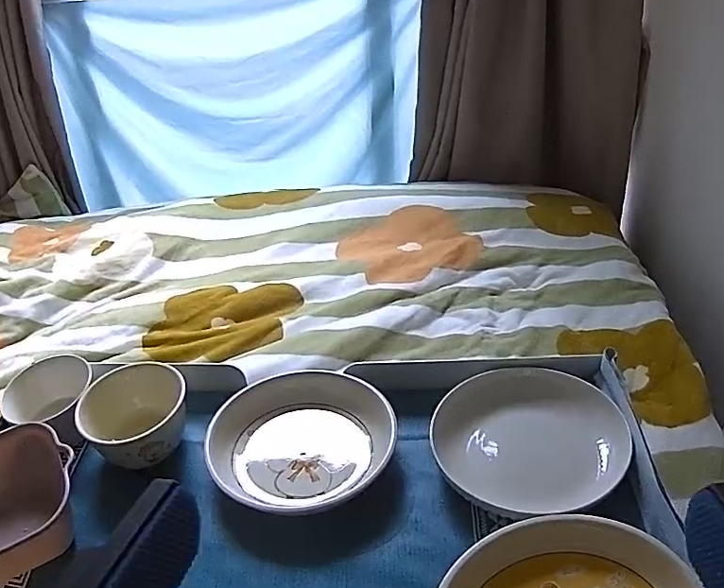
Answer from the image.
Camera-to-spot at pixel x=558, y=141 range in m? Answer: approx. 1.44 m
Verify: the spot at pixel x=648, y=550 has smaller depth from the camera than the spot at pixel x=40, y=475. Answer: yes
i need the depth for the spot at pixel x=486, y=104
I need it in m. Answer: approx. 1.40 m
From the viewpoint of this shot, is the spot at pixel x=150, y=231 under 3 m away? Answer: yes
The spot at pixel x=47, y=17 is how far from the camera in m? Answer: approx. 1.45 m
